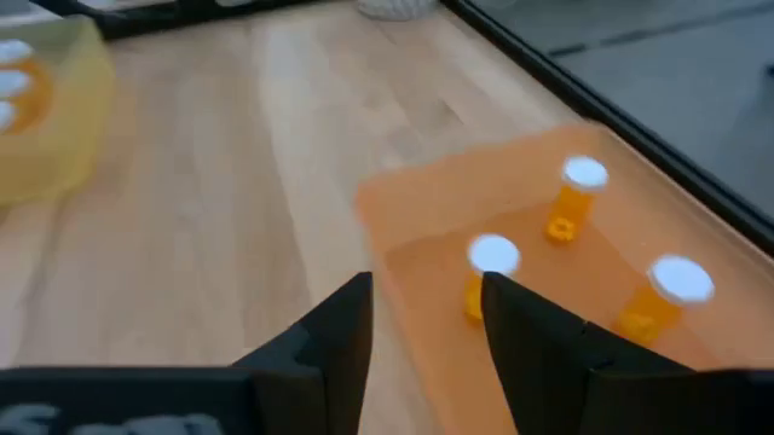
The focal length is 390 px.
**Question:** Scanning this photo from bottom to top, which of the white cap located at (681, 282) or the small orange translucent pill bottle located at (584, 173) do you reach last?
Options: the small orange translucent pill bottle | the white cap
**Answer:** the small orange translucent pill bottle

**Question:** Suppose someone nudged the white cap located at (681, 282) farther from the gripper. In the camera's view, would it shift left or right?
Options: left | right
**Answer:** right

